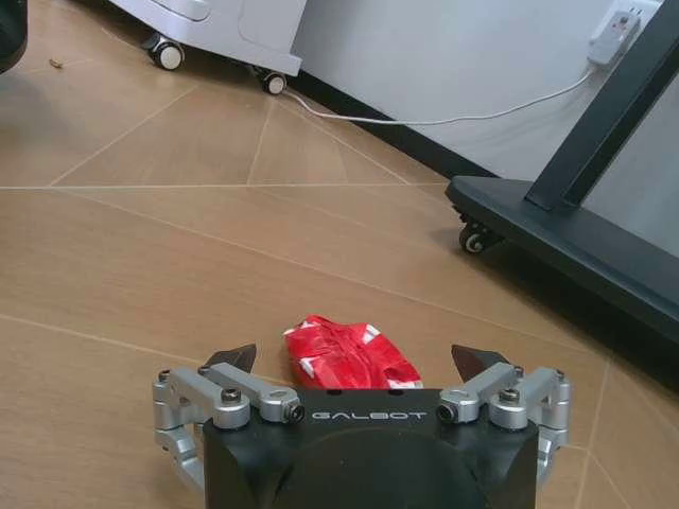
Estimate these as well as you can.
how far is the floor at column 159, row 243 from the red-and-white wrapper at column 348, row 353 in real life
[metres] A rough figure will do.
0.17 metres
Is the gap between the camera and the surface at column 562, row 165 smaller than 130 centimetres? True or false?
true
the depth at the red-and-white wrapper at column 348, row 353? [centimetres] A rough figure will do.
23 centimetres
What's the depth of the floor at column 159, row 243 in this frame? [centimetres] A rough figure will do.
31 centimetres
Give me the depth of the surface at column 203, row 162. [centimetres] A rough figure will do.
47 centimetres
